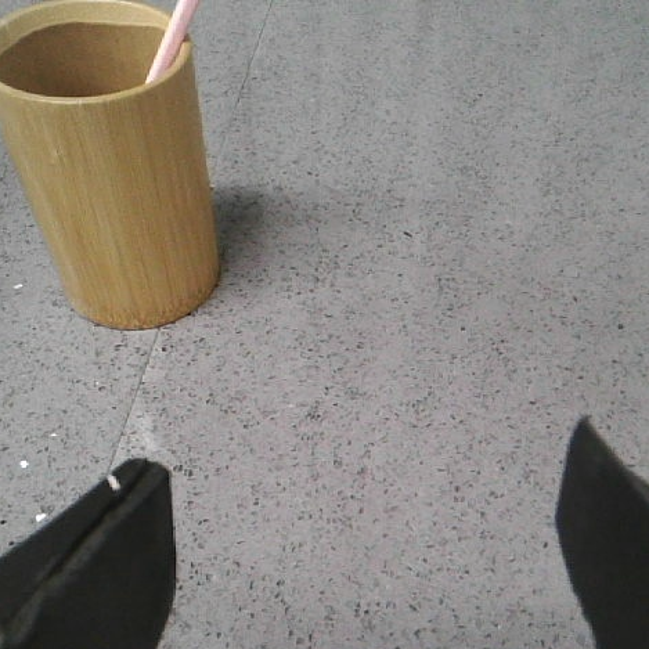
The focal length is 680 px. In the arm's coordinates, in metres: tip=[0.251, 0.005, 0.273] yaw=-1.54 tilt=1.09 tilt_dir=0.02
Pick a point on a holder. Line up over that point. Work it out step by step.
Holder: pixel (105, 166)
Spot straight below the gripper: below the picture
Offset right in the picture ≈ -0.098 m
Offset up in the picture ≈ 0.171 m
Picture right, in the arm's axes = (cos(yaw), sin(yaw)) = (cos(-1.54), sin(-1.54)) = (0.031, -1.000)
Picture up, in the arm's axes = (-sin(yaw), cos(yaw)) = (1.000, 0.031)
Move = offset right × picture right + offset up × picture up = -0.098 × (0.031, -1.000) + 0.171 × (1.000, 0.031) = (0.168, 0.103) m
Target = tip + move = (0.251, 0.005) + (0.168, 0.103) = (0.419, 0.108) m
Distance to move = √(0.168² + 0.103²) = 0.197 m
Lined up before the move (within 0.02 m)? 0.197 ≥ 0.02, so no
